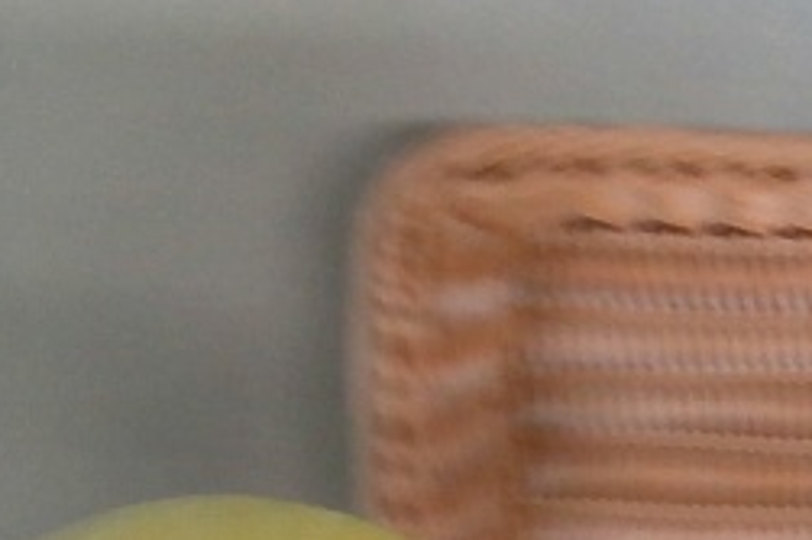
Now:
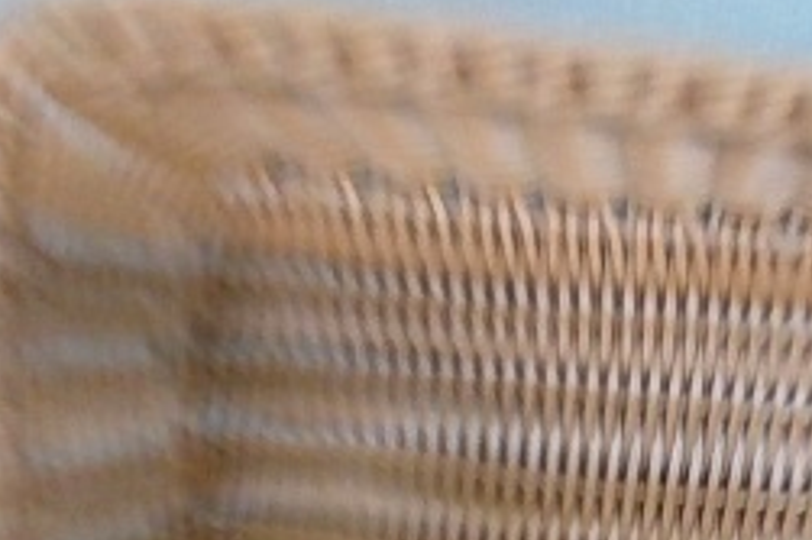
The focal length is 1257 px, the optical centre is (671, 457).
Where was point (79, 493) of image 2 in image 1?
[435, 496]
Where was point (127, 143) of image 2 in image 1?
[466, 221]
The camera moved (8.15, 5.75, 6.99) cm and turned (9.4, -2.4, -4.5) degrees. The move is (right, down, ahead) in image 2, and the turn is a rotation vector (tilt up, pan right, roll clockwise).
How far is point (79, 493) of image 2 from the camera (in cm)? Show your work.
Same point in image 1: (435, 496)
Lens distortion: small
Without the rotation = (435, 496) rotated by (-9.4, 2.4, 4.5) degrees = (475, 687)
Disparity in x = 475 - 79 = 396 px
Pixels from centre = 475 - 671 = -196 px
Depth = (focal length * move right - pixels from centre * move ahead) / disparity = (1257 * 8.15 - (-196) * 6.99) / 396 = (10244.55 - (-1370.04)) / 396 = 11614.59 / 396 = 29.3 cm
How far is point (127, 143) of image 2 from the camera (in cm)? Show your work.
Same point in image 1: (466, 221)
Lens distortion: small
Without the rotation = (466, 221) rotated by (-9.4, 2.4, 4.5) degrees = (534, 418)
Disparity in x = 534 - 127 = 407 px
Pixels from centre = 534 - 671 = -137 px
Depth = (focal length * move right - pixels from centre * move ahead) / disparity = (1257 * 8.15 - (-137) * 6.99) / 407 = (10244.55 - (-957.63)) / 407 = 11202.18 / 407 = 27.5 cm
